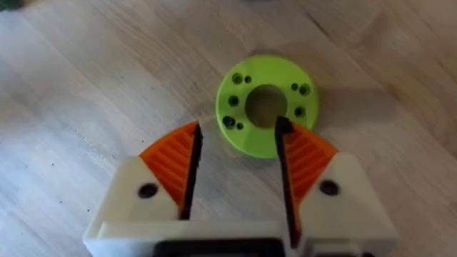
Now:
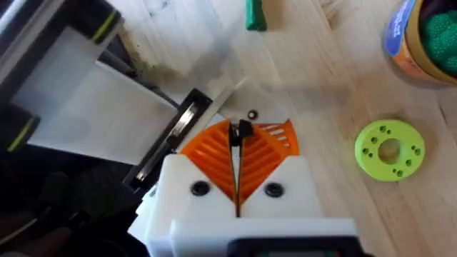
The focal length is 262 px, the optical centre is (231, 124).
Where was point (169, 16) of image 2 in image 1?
out of view
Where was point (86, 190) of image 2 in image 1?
out of view
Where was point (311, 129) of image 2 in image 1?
[146, 121]
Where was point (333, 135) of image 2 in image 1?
[180, 117]
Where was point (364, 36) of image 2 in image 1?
out of view
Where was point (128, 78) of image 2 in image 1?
out of view
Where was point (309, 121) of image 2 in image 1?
[138, 111]
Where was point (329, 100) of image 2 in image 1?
[152, 68]
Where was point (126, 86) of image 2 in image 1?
out of view
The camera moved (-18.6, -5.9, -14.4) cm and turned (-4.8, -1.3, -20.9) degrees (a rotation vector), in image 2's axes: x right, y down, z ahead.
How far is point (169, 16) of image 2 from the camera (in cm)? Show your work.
Match in image 1: out of view, so can't triangulate
Depth by eye ~ 39.6 cm
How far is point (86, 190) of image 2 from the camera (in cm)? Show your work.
Match in image 1: out of view, so can't triangulate
Depth by eye ~ 137.4 cm
